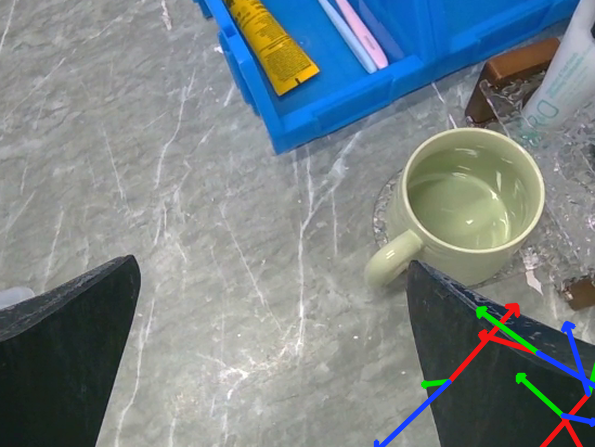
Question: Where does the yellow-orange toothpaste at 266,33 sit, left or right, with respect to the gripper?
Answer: left

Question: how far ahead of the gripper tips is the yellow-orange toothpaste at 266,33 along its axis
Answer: 342 mm

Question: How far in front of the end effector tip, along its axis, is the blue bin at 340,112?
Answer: 236 mm

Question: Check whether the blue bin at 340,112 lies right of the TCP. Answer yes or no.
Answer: yes

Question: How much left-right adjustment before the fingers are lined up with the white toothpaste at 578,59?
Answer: right 182 mm

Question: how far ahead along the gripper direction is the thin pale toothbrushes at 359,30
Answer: 345 mm

